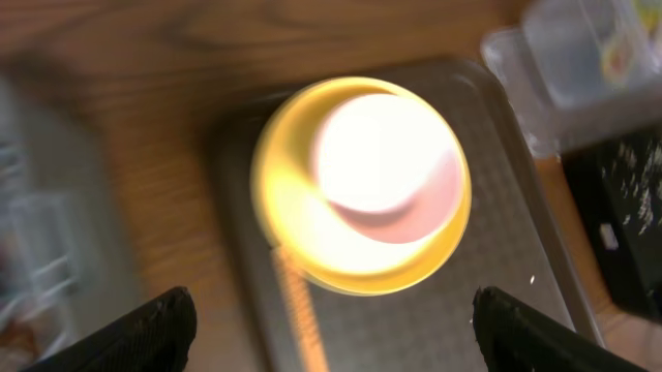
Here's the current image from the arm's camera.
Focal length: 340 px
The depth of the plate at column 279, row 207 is eleven inches.
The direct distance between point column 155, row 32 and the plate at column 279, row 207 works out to seven inches.
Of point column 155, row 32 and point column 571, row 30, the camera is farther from point column 571, row 30.
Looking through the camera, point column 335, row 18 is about thirteen inches away.
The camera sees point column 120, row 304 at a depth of nine inches.
